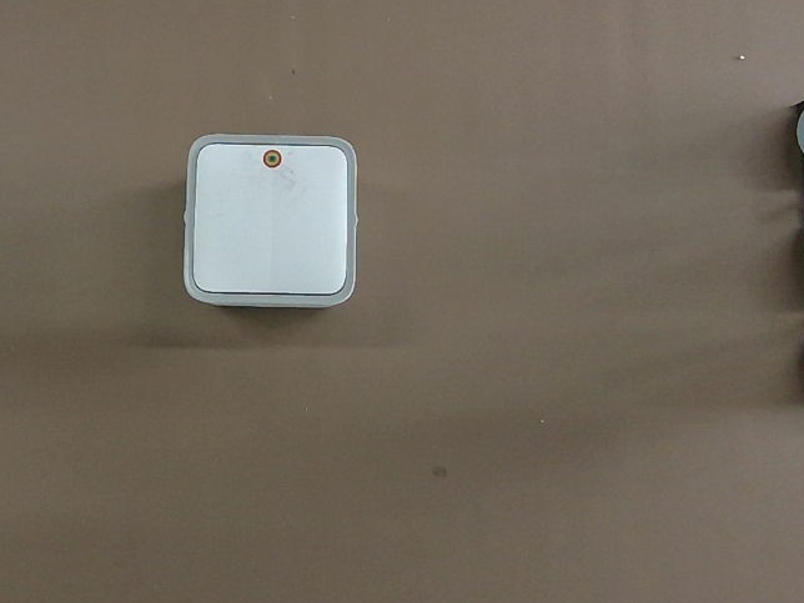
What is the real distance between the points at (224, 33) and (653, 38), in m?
0.46
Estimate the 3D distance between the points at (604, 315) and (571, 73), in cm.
25.7
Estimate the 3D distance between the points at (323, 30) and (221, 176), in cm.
24.6
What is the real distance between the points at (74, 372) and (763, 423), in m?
0.69
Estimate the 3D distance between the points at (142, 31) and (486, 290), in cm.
45.1
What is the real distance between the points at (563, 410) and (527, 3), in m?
0.43
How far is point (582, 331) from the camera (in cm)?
86.7
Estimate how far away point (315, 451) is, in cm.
85.1
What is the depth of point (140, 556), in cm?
83.3
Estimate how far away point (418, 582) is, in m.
0.83
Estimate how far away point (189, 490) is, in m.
0.85
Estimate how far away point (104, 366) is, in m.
0.86
